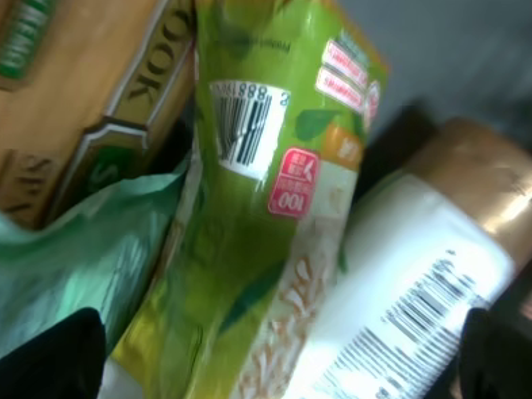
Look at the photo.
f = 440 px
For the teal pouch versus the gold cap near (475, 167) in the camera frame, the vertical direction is down.
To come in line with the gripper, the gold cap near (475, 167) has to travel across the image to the left.
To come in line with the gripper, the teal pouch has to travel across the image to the right.
